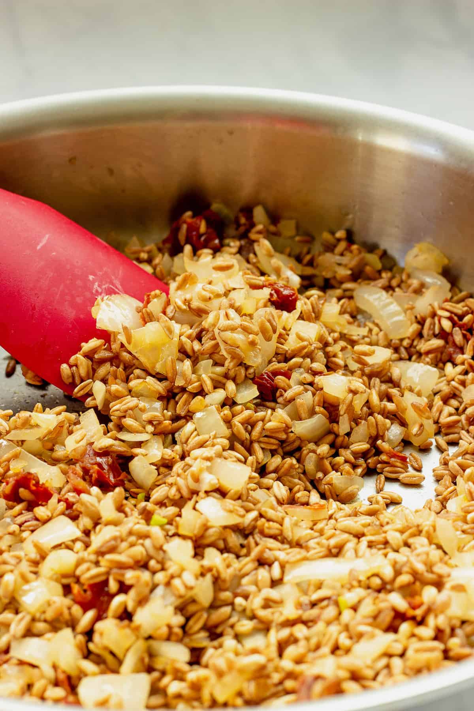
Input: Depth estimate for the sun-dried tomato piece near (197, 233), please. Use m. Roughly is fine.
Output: 0.42 meters.
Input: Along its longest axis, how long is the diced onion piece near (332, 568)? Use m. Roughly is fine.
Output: I'd put the diced onion piece near (332, 568) at 0.03 meters.
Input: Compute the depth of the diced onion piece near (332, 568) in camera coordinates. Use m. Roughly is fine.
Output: Its depth is about 0.31 meters.
